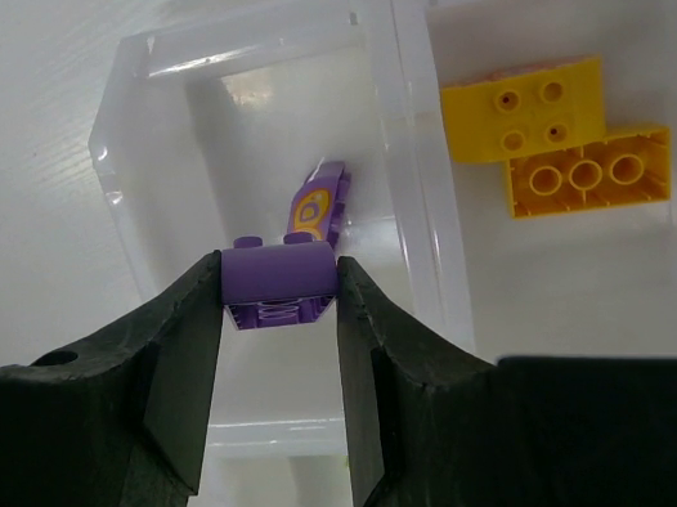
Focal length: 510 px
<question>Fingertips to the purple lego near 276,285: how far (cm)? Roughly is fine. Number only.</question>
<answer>1</answer>
